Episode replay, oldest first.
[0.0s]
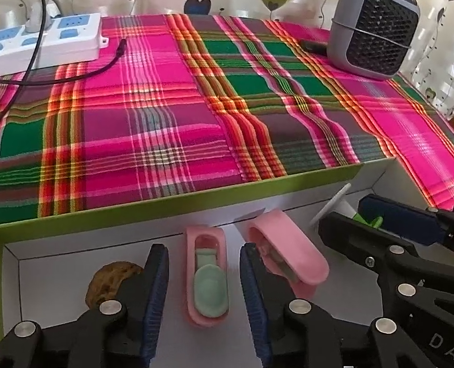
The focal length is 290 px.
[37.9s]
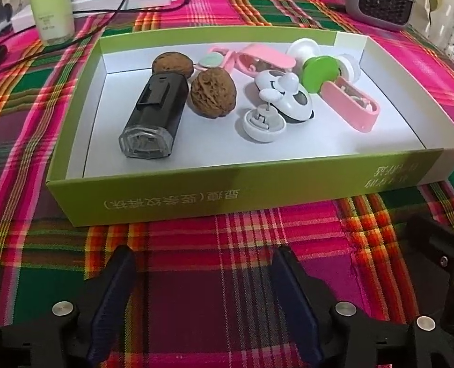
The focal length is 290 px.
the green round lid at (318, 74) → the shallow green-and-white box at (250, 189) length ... 12.2 cm
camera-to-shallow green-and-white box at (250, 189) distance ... 12.4 cm
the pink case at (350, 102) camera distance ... 18.2 cm
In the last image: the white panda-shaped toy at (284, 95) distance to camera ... 17.1 cm
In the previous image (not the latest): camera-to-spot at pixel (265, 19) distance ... 38.5 cm
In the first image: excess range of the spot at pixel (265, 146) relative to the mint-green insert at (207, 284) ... 9.1 cm
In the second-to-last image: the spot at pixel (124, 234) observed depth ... 13.0 cm
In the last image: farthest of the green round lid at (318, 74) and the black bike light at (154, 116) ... The green round lid
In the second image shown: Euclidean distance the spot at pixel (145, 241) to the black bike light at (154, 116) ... 6.7 cm
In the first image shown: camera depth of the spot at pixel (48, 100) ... 19.2 cm
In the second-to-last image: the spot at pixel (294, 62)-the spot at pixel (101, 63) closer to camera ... The spot at pixel (101, 63)
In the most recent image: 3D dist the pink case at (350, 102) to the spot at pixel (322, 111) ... 2.2 cm
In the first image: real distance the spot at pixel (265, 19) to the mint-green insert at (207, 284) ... 40.3 cm
